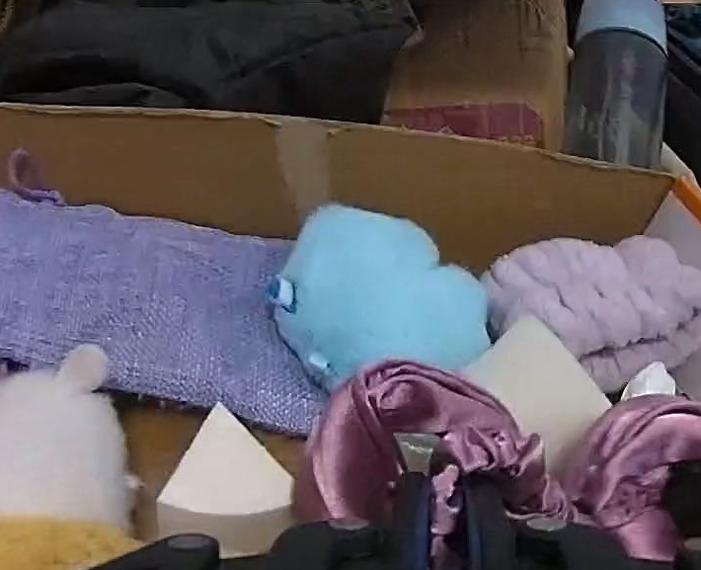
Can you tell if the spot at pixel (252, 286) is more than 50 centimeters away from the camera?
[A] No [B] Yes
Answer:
A
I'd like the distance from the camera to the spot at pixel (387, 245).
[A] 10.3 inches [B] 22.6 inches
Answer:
A
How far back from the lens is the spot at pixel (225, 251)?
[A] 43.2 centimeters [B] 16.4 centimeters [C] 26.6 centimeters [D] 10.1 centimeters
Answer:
C
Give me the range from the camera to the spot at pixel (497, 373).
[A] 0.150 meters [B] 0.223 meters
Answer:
B
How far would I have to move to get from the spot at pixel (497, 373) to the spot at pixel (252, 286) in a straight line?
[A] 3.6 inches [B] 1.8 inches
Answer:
A
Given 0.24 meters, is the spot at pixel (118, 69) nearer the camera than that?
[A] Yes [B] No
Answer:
B
